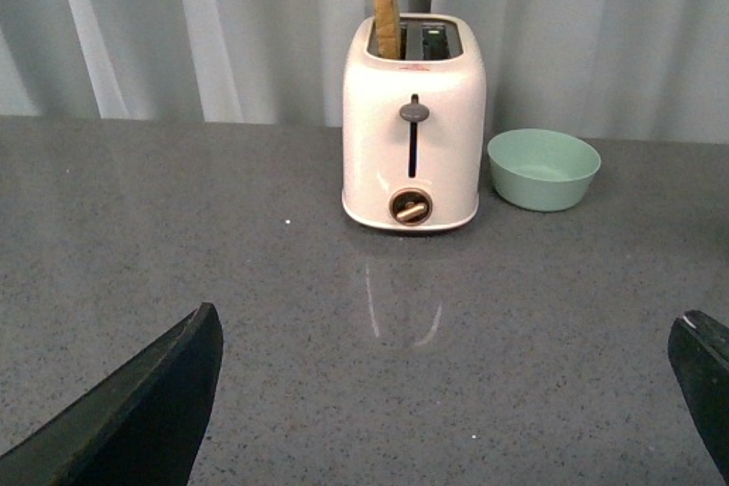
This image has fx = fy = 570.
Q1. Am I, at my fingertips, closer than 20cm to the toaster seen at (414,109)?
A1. no

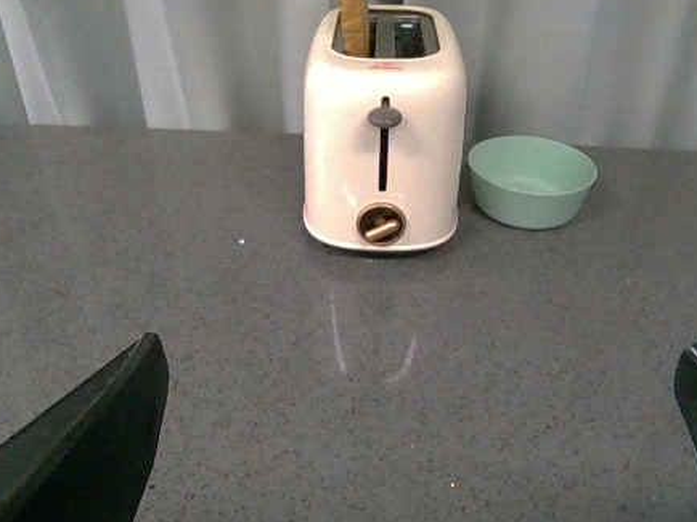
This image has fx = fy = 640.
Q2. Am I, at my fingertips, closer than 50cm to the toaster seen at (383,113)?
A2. yes

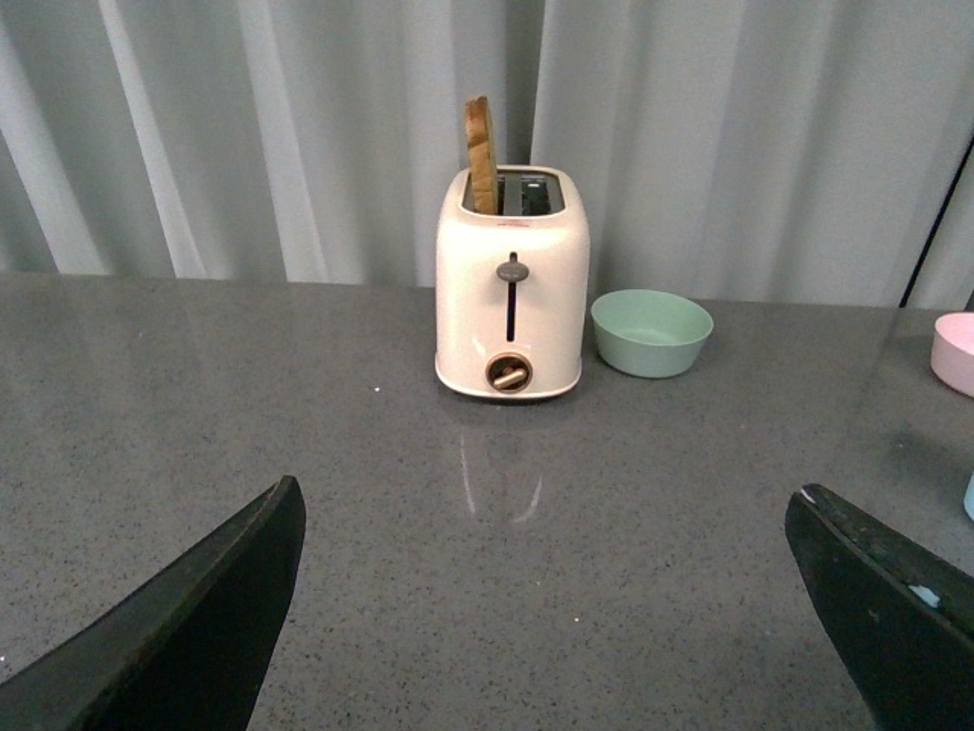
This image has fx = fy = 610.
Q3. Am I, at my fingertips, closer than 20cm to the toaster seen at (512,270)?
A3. no

